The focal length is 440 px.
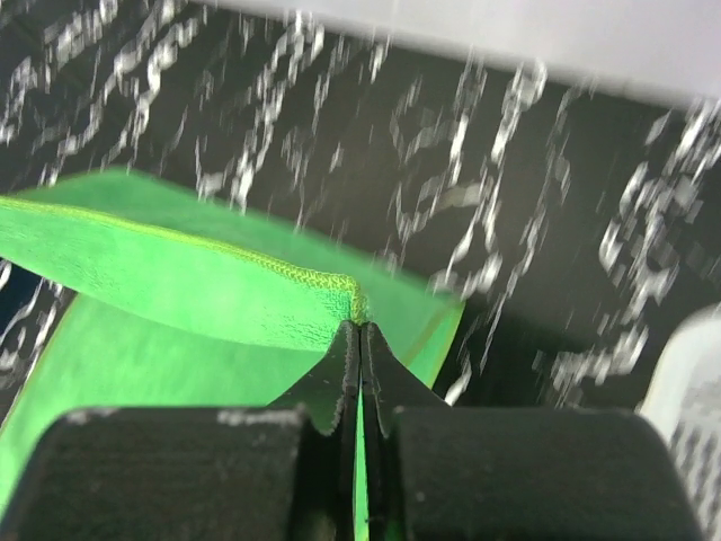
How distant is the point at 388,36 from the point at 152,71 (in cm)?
23.8

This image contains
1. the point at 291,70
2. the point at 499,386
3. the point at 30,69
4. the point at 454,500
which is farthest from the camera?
the point at 30,69

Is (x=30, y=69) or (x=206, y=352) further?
(x=30, y=69)

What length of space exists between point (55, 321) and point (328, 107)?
30.2 centimetres

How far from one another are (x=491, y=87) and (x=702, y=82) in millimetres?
152

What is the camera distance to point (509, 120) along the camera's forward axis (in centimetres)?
36.2

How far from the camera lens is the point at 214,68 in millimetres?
428

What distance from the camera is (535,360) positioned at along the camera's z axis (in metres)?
0.307

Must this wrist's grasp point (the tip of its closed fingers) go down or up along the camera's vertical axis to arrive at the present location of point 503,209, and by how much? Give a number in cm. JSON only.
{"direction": "up", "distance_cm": 7.1}

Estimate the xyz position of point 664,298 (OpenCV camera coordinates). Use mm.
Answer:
(209, 16, 305)

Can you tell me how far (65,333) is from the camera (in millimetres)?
371

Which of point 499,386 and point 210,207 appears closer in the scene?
point 499,386

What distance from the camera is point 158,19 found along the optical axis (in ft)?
1.505

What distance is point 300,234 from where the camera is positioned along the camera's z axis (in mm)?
361

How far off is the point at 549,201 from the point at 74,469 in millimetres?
353

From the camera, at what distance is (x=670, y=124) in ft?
1.113

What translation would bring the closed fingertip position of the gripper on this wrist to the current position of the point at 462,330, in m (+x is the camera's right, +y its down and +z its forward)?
(0.072, 0.021, 0.171)

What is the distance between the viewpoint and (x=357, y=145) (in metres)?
0.378

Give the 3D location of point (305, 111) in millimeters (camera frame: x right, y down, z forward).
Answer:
(-53, -148, 396)

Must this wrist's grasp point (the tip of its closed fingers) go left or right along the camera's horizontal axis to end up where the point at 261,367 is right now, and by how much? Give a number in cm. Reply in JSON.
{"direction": "left", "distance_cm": 7.6}

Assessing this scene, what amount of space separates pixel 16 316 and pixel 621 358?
0.490m

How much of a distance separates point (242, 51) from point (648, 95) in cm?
36.3

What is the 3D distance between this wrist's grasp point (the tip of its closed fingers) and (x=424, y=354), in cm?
17.4

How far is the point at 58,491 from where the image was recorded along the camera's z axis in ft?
0.100

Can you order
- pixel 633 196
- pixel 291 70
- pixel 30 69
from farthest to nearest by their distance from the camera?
pixel 30 69
pixel 291 70
pixel 633 196

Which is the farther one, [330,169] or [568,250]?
[330,169]

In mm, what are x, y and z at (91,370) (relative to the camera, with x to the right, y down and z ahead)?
(-223, 77, 357)
